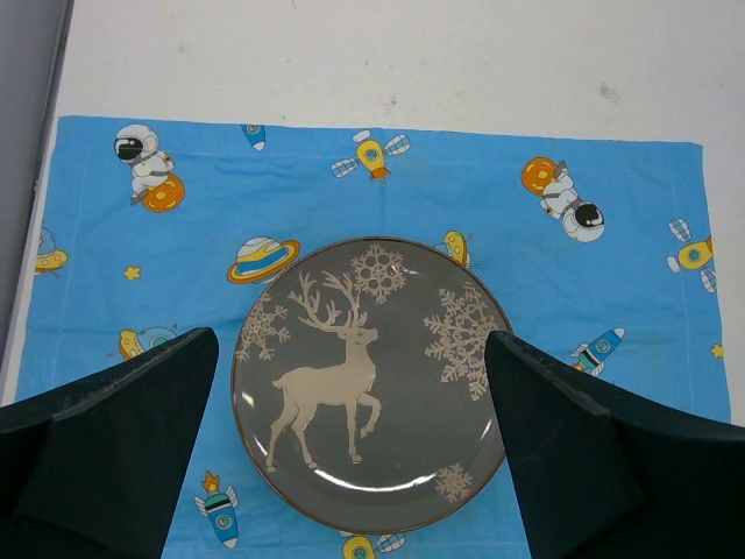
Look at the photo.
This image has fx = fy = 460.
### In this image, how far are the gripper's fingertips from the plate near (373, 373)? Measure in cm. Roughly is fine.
20 centimetres

